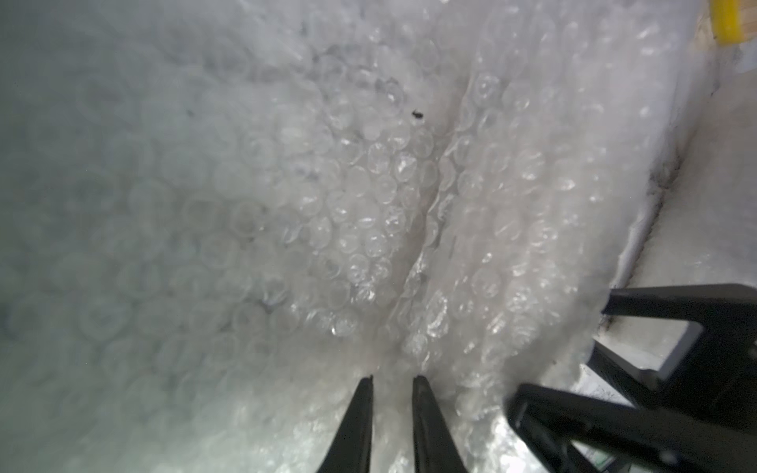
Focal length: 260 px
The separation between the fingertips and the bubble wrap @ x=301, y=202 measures 2.7 in.
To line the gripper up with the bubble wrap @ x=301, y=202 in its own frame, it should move 1.1 in left and 2.3 in up.
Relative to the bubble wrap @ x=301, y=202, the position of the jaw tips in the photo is lower.
